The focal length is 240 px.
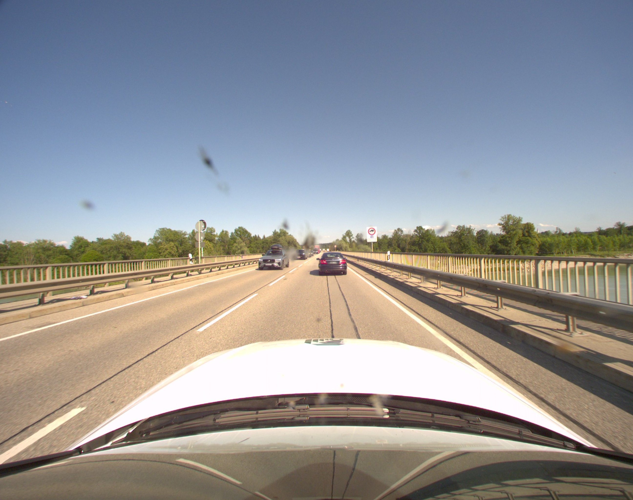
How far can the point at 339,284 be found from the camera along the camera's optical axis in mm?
10629

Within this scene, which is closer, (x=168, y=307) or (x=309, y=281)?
(x=168, y=307)

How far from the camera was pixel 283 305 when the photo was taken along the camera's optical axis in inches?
265

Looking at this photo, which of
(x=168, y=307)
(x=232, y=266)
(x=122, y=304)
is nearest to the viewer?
(x=168, y=307)

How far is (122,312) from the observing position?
6.07 m

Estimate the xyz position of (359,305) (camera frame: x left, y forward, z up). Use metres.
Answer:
(-1.08, 6.60, -1.55)

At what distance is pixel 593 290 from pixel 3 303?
13.7 m

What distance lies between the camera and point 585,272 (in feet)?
14.5

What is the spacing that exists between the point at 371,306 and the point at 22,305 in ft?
30.3

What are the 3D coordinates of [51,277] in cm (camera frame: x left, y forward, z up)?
(849, 746, -90)

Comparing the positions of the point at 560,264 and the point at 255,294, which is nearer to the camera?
the point at 560,264

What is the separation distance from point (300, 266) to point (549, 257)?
19.7 m

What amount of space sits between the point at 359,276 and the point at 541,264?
8554 millimetres

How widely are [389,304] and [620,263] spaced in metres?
4.15

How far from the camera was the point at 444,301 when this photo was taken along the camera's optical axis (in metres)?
6.18

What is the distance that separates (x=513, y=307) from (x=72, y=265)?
1303cm

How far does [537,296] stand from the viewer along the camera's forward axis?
3.71 meters

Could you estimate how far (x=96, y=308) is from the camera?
645 centimetres

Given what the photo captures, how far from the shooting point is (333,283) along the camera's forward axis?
10791 millimetres

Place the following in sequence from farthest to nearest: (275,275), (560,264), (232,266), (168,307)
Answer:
(232,266) → (275,275) → (168,307) → (560,264)

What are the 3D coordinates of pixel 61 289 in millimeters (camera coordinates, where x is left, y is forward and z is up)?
(7022, 6403, -1099)

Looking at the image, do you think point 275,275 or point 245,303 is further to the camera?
point 275,275

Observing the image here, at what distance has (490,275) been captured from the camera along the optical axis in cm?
693
